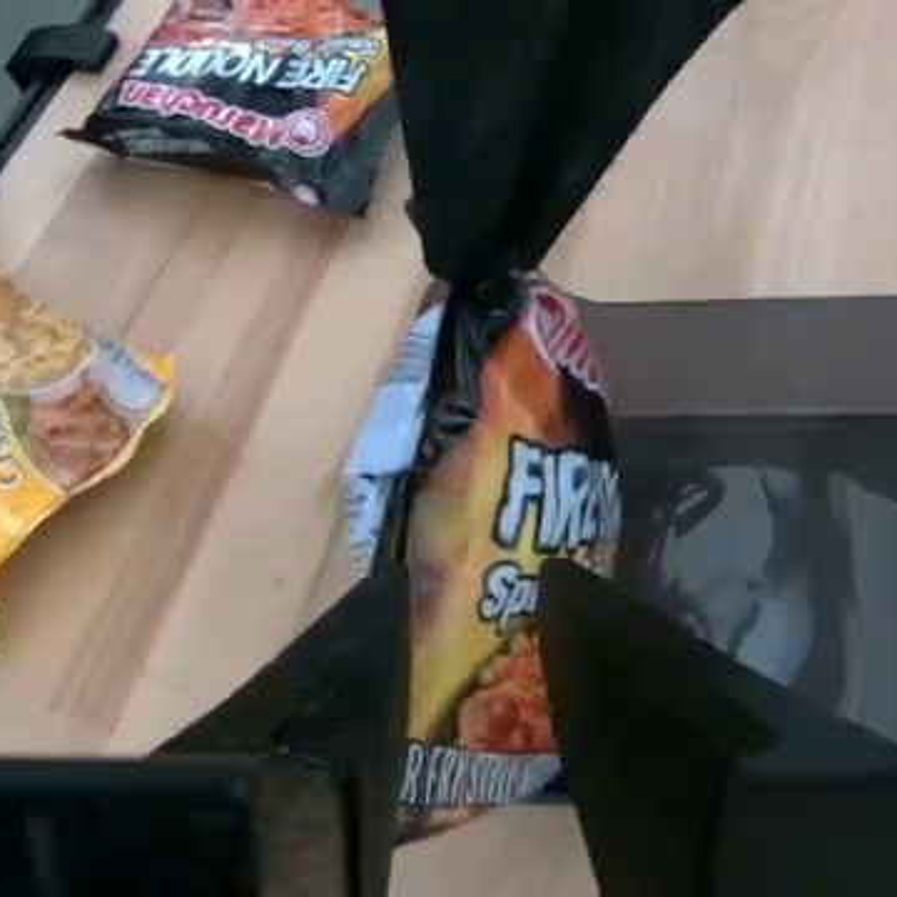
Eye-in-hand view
> Checking: how far is the dark grey tray @ 838,499 from my camera right now in cm? Digits only.
25.2
> Relative to the gripper, how far over to the left or right is the dark grey tray @ 838,499 in cm? Digits only. Positive means right.
13.0
